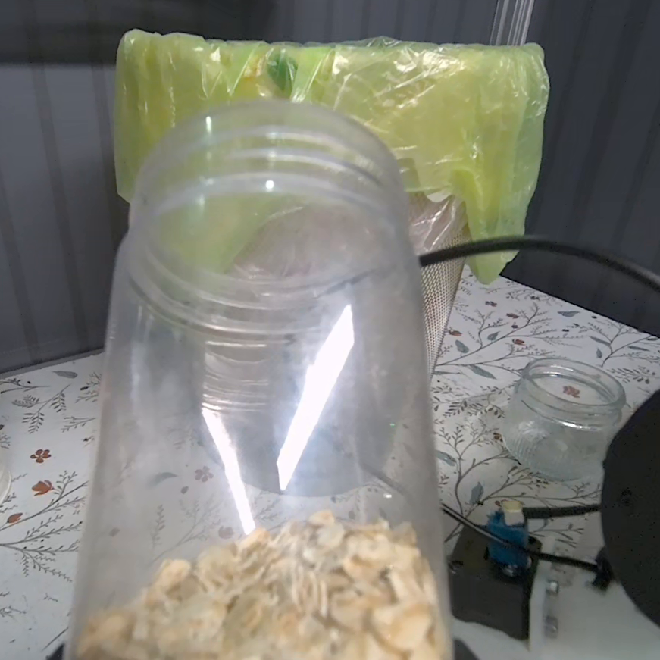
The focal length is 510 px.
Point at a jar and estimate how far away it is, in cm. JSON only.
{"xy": [568, 400], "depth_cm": 40.5}
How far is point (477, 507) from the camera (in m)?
0.40
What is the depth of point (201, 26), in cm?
54.2
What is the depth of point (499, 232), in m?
0.30
